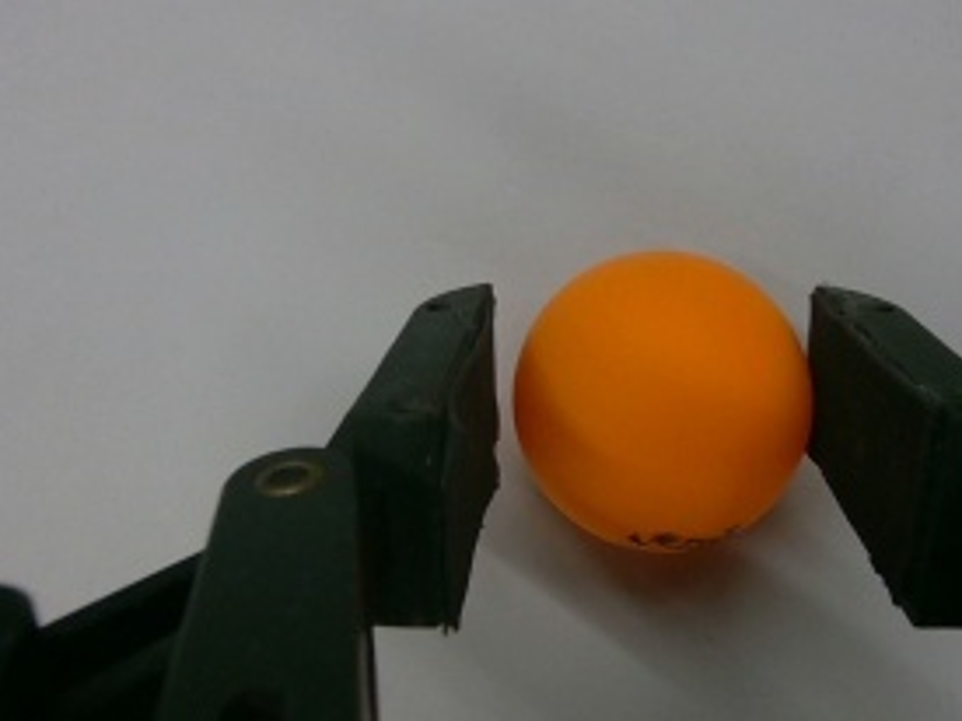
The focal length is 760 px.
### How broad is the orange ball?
Approx. 3.5 cm.

